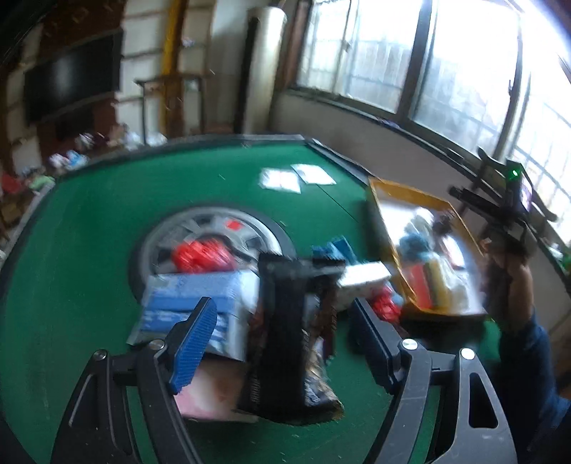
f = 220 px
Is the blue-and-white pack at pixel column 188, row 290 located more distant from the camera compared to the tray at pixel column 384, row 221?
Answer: no
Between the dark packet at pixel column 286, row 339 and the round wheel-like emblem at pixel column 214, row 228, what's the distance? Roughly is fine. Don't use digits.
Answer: twenty-three centimetres
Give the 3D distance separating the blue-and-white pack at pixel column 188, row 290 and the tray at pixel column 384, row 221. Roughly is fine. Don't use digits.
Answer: twenty-eight centimetres
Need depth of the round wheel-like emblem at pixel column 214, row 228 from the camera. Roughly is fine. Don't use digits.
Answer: thirty centimetres
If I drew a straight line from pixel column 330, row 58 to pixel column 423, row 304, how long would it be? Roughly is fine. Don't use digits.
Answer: one hundred ninety-eight centimetres
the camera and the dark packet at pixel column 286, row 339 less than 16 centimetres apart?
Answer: yes
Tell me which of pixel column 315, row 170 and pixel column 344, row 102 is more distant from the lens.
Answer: pixel column 344, row 102
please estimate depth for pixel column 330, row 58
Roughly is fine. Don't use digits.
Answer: one hundred thirty-four centimetres
